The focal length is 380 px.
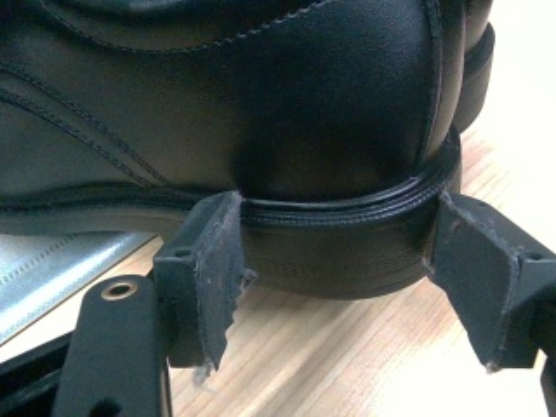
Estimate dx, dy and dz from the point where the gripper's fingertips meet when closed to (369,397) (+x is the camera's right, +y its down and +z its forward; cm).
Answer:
(1.7, 6.4, 2.8)

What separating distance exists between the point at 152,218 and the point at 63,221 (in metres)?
0.054

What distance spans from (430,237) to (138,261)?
13.1 centimetres

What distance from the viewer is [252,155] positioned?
106 millimetres

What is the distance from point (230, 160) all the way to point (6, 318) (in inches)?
4.97

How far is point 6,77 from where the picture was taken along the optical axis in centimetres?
10.6

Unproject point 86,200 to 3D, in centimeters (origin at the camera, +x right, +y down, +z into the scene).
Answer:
(-6.5, -0.3, 13.2)

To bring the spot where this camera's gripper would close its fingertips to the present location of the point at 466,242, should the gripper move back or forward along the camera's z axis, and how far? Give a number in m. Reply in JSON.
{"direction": "back", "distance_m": 0.030}

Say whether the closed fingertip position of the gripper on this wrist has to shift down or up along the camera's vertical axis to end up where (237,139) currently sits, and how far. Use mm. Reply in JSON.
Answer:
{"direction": "up", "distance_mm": 27}

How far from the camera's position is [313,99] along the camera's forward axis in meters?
0.095

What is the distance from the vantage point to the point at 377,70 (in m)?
0.091

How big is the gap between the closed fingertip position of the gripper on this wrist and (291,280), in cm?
2.2

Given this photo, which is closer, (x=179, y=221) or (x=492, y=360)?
(x=492, y=360)

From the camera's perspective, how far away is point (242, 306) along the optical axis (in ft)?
0.531

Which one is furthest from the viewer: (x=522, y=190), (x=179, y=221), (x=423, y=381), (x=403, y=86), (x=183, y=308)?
(x=522, y=190)

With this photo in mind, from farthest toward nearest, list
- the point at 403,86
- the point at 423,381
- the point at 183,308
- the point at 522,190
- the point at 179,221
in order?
the point at 522,190
the point at 423,381
the point at 179,221
the point at 403,86
the point at 183,308

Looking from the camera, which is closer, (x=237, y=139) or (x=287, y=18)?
(x=287, y=18)

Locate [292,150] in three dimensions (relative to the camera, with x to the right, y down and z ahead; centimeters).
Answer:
(0.4, -1.6, 10.2)

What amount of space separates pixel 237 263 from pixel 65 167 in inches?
2.71

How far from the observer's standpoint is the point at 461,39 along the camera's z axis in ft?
0.274

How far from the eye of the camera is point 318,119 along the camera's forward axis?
9.7 centimetres

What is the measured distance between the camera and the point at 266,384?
144 mm

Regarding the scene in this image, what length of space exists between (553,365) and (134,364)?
0.234 feet

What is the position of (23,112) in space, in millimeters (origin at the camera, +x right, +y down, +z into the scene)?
(-71, -27, 111)

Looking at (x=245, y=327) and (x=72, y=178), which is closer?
(x=72, y=178)

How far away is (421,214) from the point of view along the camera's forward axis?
93mm

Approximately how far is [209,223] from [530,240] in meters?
0.067
